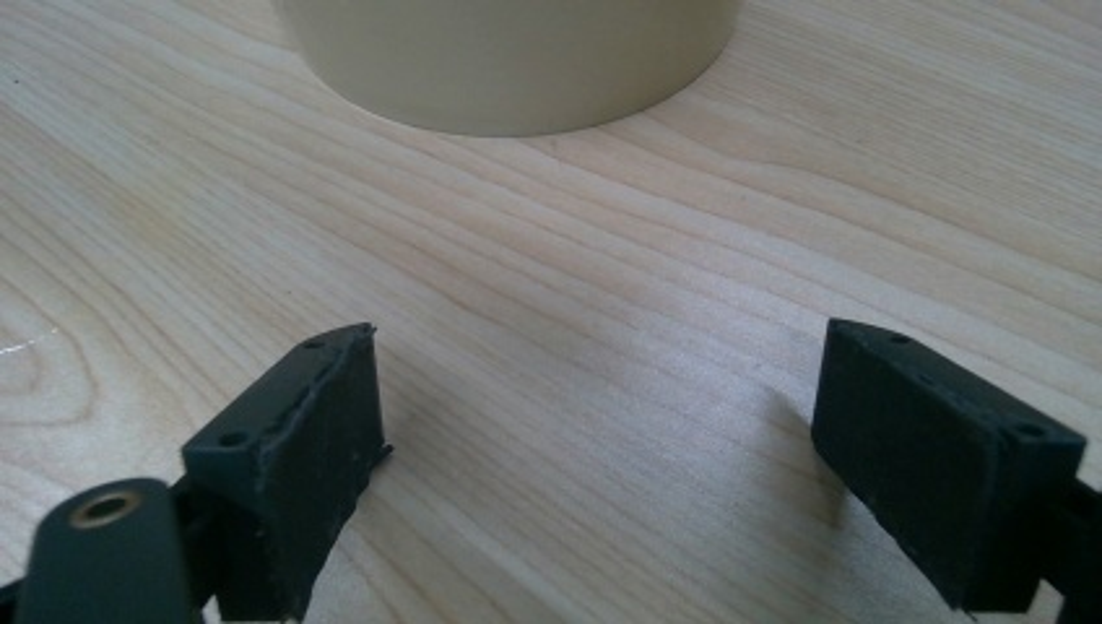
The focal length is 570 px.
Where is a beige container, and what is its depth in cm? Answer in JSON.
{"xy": [508, 66], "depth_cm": 12.0}
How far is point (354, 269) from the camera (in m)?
0.12
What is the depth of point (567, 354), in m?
0.11
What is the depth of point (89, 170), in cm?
13.4
